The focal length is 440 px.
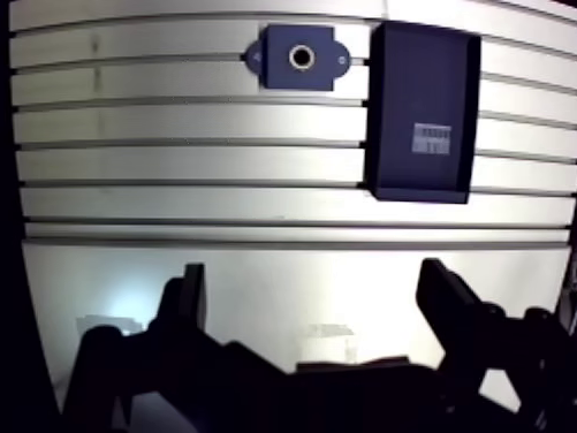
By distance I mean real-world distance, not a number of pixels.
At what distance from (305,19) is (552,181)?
41.0 cm

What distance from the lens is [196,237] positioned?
0.54m

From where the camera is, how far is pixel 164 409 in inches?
24.05

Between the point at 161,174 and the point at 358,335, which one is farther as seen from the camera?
the point at 358,335

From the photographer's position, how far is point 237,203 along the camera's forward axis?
1.752ft

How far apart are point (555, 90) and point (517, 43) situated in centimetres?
8.9

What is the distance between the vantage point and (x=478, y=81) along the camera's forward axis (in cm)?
48.3

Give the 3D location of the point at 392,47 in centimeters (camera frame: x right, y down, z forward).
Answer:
(12.6, -19.8, 48.7)

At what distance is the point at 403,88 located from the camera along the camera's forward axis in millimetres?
502

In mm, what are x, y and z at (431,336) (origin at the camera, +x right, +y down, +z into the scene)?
(210, 172, 603)

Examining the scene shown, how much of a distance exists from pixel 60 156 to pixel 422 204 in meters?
0.46

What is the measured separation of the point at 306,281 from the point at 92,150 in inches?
12.42

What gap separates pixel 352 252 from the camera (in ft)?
1.82

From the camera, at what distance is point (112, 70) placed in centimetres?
47.4

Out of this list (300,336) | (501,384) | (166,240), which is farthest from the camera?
(501,384)

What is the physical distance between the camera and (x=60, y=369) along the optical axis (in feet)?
1.88

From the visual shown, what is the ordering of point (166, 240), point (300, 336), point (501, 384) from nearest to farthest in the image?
point (166, 240) < point (300, 336) < point (501, 384)

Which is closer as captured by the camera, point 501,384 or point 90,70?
point 90,70

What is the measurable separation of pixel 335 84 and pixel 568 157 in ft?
1.20

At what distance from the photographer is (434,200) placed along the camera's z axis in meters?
0.52

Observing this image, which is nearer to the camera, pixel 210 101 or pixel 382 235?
pixel 210 101

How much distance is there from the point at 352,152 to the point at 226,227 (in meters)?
0.18

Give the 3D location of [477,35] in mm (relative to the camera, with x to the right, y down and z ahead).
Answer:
(232, -215, 464)
